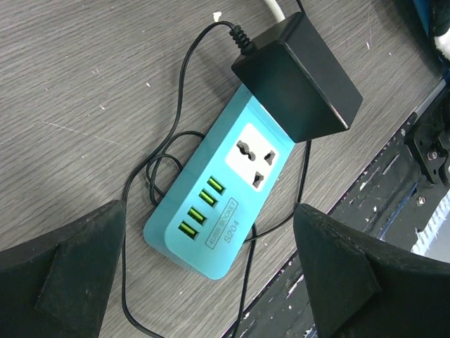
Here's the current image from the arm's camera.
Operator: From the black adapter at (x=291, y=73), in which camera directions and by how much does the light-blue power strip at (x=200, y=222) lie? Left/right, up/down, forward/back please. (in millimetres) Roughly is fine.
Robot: left: 51 mm / down: 84 mm / forward: 4 mm
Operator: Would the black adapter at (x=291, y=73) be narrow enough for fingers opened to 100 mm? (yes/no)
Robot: yes
